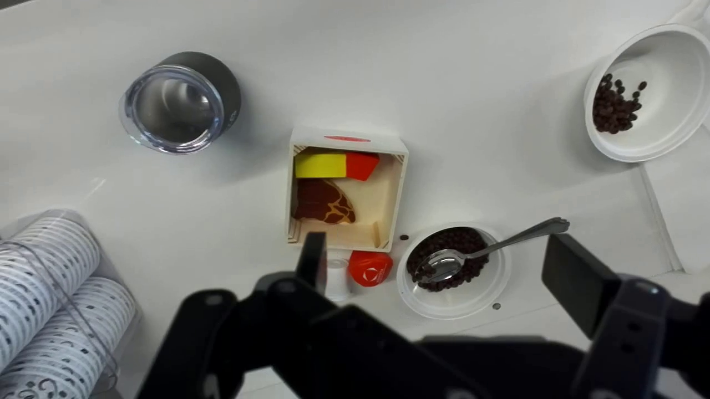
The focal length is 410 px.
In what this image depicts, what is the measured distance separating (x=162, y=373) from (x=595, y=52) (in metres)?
0.583

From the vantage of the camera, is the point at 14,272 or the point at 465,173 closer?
the point at 14,272

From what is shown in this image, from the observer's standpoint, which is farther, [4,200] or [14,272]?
[4,200]

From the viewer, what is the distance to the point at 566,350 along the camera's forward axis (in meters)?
0.094

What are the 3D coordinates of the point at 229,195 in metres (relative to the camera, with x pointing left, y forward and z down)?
(0.170, 0.540, -0.007)

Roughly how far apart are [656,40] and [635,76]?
5.6 cm

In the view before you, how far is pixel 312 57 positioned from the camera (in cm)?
46.9

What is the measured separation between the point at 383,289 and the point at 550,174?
30.5 centimetres

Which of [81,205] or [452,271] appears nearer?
[81,205]

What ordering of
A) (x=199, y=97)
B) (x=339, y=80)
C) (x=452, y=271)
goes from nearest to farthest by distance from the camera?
(x=199, y=97), (x=339, y=80), (x=452, y=271)

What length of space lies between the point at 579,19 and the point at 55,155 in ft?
2.129

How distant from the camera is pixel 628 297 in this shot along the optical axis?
11.0 centimetres

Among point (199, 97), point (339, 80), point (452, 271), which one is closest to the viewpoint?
point (199, 97)

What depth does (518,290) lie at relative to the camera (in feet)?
2.251

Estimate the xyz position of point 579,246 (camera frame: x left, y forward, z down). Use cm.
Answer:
(-7.8, 14.3, 1.6)

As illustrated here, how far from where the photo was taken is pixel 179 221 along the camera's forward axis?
0.550 metres

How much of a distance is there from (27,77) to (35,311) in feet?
0.844

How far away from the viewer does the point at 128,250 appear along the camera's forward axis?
564 millimetres

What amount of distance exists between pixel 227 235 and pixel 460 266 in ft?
1.165

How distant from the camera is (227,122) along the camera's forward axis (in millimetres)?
417

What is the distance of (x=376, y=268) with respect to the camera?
57.7 cm

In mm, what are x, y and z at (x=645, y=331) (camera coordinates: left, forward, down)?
(-63, 90, 29)

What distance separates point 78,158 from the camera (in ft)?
1.623
